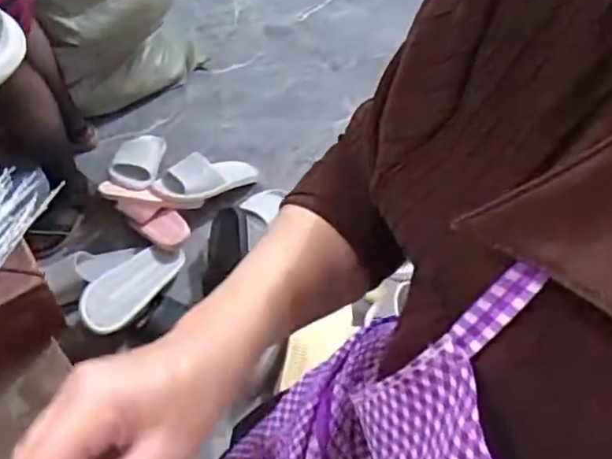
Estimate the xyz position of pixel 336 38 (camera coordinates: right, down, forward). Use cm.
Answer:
(9.4, -62.5, 195.5)

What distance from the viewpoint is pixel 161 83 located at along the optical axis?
5.620ft

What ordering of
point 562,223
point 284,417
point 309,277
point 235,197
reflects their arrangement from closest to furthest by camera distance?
point 562,223 < point 309,277 < point 284,417 < point 235,197

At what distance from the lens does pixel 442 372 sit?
0.794 ft

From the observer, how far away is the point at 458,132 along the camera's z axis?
232mm

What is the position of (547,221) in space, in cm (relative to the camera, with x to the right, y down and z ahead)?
(7.0, -0.3, 19.4)

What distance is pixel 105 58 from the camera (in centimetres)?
151.2

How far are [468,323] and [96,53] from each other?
1.465 metres

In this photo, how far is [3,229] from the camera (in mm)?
360

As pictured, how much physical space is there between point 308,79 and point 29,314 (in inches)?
61.99

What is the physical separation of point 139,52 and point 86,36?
0.936 feet

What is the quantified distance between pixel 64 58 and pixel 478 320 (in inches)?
57.02

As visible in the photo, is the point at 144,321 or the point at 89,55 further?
the point at 89,55

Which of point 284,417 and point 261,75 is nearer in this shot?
point 284,417

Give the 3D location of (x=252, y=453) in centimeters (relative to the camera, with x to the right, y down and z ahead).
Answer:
(-4.9, 19.2, 53.4)

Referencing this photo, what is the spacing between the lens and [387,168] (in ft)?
0.823

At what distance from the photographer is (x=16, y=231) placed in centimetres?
36.2

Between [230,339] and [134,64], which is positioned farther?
[134,64]

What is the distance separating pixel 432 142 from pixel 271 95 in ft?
5.165

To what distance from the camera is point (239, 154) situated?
1.610 m

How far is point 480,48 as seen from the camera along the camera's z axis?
0.221 metres

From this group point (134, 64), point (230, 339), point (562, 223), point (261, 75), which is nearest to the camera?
point (562, 223)

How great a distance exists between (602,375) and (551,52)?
0.104 metres
